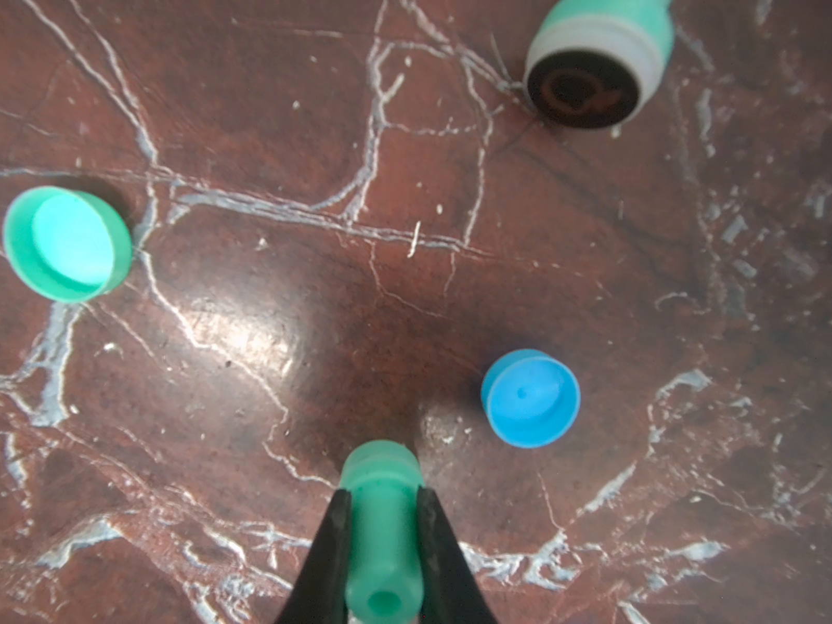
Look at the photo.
Operator: For my lab report, what is the width of the blue cap at [530, 398]?
Robot: 1.1 inches
Operator: distance the green cap at [67, 244] and the blue cap at [530, 398]
Robot: 5.3 inches
